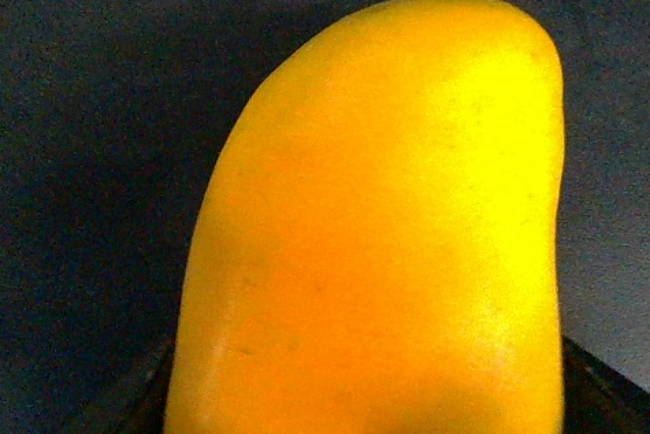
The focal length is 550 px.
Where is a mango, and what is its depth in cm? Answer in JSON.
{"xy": [367, 390], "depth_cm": 6.8}
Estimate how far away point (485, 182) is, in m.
0.072
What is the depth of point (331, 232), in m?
0.070
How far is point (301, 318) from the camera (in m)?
0.069
